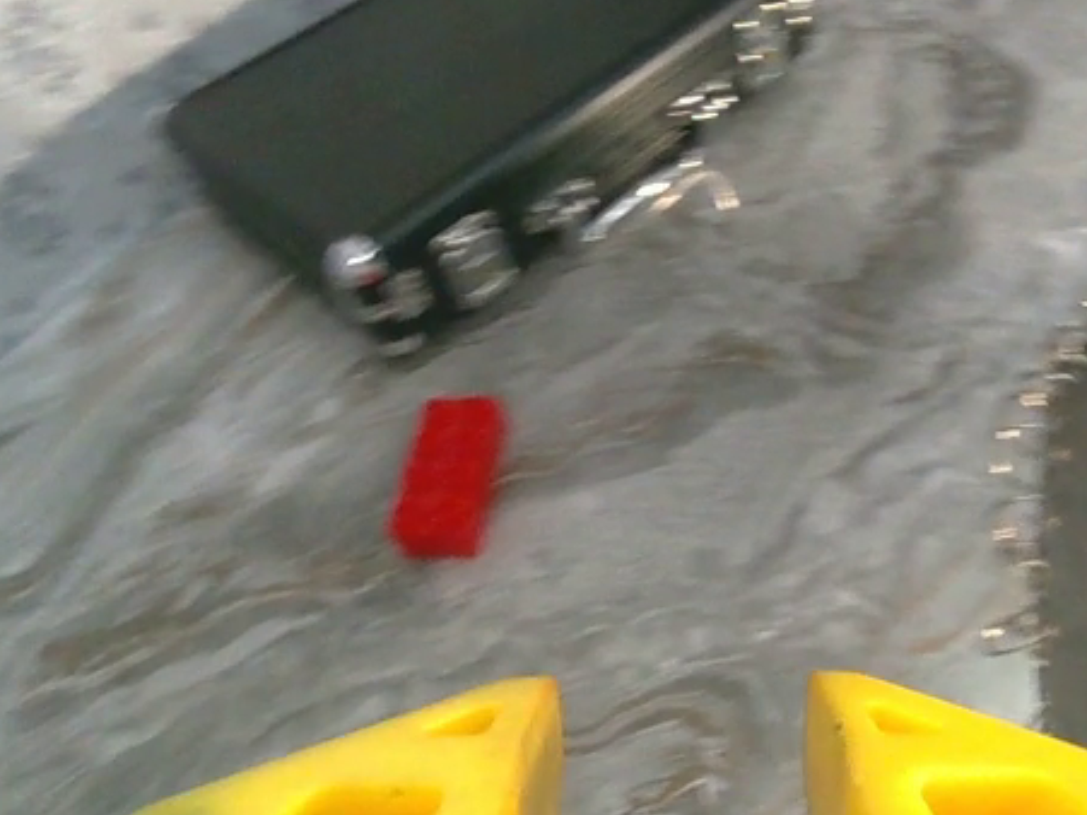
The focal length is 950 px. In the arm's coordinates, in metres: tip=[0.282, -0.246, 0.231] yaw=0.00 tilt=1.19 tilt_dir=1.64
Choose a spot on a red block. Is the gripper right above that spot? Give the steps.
Red block: at (451, 476)
Going straight down, the gripper lands: below the picture
Gap right in the picture ≈ -0.117 m
Gap up in the picture ≈ 0.178 m
Picture right, in the arm's axes = (cos(yaw), sin(yaw)) = (cos(0.00), sin(0.00)) = (1.000, 0.000)
Picture up, in the arm's axes = (-sin(yaw), cos(yaw)) = (0.000, 1.000)
Move = gap right × picture right + gap up × picture up = -0.117 × (1.000, 0.000) + 0.178 × (0.000, 1.000) = (-0.117, 0.178) m
Goal = tip + move = (0.282, -0.246) + (-0.117, 0.178) = (0.165, -0.068) m
Distance to move = √((-0.117)² + 0.178²) = 0.213 m
Lined up (within 0.02 m)? 0.213 ≥ 0.02, so no
